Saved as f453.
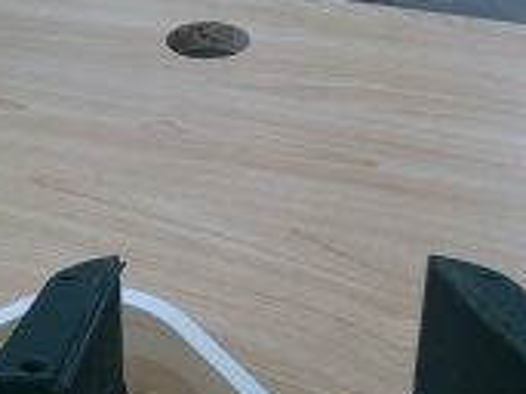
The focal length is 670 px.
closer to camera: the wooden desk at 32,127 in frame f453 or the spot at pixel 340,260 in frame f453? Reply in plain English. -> Should be the spot at pixel 340,260 in frame f453.
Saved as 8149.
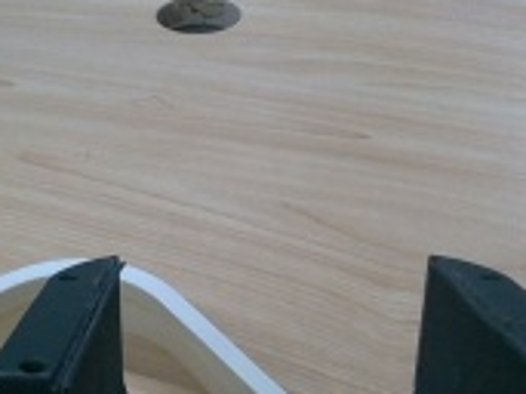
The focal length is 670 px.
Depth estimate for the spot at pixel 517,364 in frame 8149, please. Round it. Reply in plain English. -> Maybe 8 centimeters.
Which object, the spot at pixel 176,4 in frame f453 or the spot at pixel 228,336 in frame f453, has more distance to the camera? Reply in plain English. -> Farther: the spot at pixel 176,4 in frame f453
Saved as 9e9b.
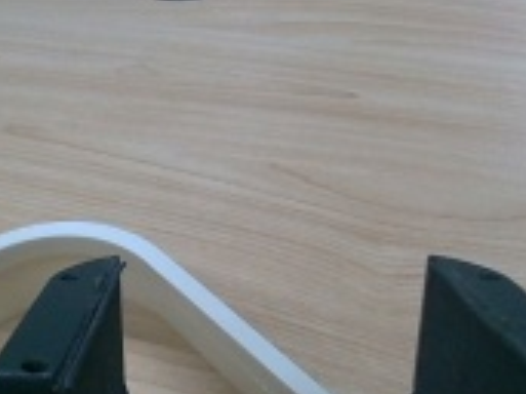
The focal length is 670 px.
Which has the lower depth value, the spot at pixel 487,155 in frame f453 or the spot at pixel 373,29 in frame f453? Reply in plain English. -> The spot at pixel 487,155 in frame f453 is closest.
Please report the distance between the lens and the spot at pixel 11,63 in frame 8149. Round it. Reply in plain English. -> I'd say 35 centimeters.
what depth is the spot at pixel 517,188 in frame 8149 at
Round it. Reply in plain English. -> It's 28 centimeters away.
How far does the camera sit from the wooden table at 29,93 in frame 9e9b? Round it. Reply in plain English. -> Estimated at 30 centimeters.
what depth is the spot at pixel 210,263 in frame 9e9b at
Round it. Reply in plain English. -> Roughly 22 centimeters from the viewpoint.
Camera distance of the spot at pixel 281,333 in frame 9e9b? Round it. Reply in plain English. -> 20 centimeters from the camera.
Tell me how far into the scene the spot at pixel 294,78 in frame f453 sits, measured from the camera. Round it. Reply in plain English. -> It's roughly 37 centimeters from the lens.
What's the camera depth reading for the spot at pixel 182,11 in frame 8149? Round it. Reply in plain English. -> Approximately 40 centimeters.
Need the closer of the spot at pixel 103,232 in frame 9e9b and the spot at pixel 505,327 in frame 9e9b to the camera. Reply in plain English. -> It's the spot at pixel 505,327 in frame 9e9b.
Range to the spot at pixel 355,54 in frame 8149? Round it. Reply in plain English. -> 36 centimeters, roughly.
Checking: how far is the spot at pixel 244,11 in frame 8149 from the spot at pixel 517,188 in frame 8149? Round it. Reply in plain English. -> About 20 centimeters.
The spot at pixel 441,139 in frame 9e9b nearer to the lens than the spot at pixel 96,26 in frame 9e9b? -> Yes
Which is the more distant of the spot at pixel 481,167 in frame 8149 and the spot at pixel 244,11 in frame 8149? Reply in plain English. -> The spot at pixel 244,11 in frame 8149 is the farther one.
